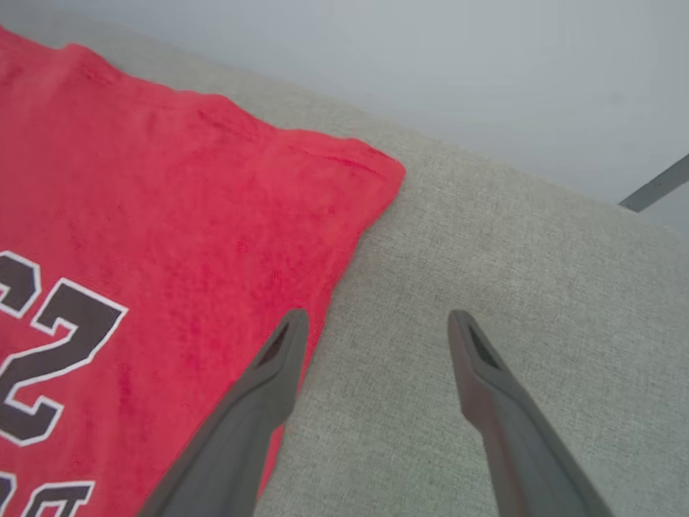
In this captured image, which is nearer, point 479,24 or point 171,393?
point 171,393

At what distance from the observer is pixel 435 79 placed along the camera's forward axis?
37.3 cm

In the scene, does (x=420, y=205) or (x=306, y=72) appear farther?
(x=306, y=72)

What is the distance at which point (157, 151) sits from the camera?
0.786 feet

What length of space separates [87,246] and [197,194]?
6.7cm

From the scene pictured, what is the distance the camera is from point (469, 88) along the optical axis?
36.6 centimetres

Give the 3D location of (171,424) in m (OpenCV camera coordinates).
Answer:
(-0.085, 0.082, 0.181)

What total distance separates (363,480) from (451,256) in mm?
131

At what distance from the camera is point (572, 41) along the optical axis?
0.922 feet

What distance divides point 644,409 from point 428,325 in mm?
136

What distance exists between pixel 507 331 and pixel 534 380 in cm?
3.0

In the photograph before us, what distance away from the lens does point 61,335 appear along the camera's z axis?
19.5cm

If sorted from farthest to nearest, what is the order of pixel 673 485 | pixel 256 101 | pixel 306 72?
1. pixel 306 72
2. pixel 256 101
3. pixel 673 485

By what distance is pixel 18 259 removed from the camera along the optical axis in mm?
210

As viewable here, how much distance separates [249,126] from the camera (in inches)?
9.83

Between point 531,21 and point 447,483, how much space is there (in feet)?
1.137

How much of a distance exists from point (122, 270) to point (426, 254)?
0.175m

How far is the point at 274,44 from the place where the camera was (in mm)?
413

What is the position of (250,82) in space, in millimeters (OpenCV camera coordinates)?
(-71, -133, 273)

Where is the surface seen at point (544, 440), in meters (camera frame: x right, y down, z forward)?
(0.037, 0.034, 0.063)

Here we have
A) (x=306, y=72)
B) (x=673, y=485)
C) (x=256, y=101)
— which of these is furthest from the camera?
(x=306, y=72)

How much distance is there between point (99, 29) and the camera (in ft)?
0.950

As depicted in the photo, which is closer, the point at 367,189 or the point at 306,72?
the point at 367,189
